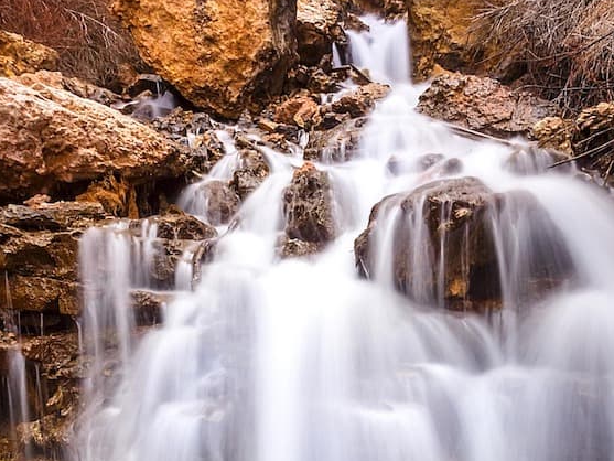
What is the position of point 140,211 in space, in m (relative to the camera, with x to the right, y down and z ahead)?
(-1.25, -0.15, 4.54)

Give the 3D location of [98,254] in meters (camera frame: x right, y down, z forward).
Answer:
(-1.20, 0.14, 3.51)

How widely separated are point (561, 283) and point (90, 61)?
6591 mm

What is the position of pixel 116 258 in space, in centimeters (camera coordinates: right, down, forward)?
(-111, 16, 355)

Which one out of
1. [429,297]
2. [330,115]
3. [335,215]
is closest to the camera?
[429,297]

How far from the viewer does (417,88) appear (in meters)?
7.64

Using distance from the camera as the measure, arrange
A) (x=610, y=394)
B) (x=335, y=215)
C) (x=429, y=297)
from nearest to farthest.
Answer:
(x=610, y=394) < (x=429, y=297) < (x=335, y=215)

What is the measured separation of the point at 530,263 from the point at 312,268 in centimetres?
132

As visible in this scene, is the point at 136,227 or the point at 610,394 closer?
the point at 610,394

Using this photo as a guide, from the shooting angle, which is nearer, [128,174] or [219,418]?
[219,418]

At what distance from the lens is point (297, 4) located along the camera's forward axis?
7.98 m

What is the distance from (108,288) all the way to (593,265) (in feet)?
8.94

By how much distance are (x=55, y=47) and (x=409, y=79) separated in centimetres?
457

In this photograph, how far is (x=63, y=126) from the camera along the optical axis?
4155 millimetres

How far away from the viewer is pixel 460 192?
325cm

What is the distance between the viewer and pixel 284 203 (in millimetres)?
4417

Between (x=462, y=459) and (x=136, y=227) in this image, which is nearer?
(x=462, y=459)

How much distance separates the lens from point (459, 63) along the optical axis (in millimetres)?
7817

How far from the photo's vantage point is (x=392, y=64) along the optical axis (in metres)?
8.45

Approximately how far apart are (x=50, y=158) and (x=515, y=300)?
3.20 m

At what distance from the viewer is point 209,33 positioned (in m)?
6.86

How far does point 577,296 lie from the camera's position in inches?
117

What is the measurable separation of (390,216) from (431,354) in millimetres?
861
